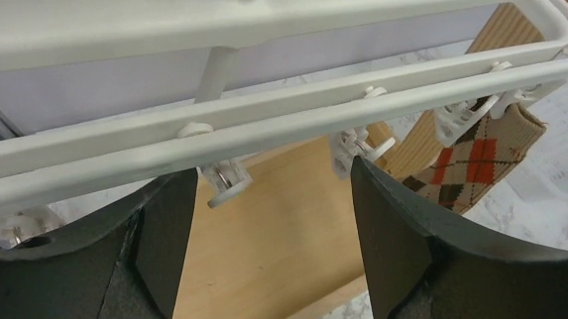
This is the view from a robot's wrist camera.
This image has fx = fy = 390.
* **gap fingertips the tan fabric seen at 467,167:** 17.7 centimetres.
